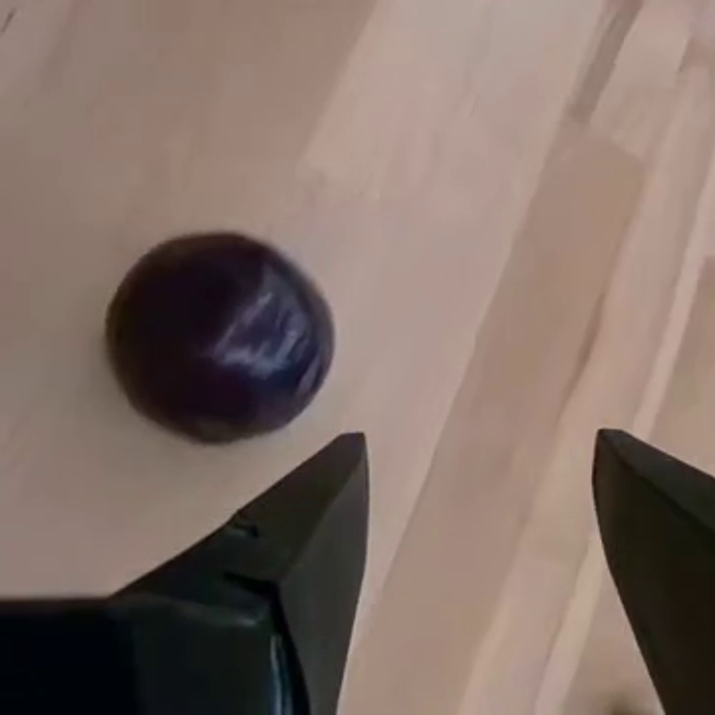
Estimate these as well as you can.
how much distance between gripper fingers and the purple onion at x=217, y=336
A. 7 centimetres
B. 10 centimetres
B
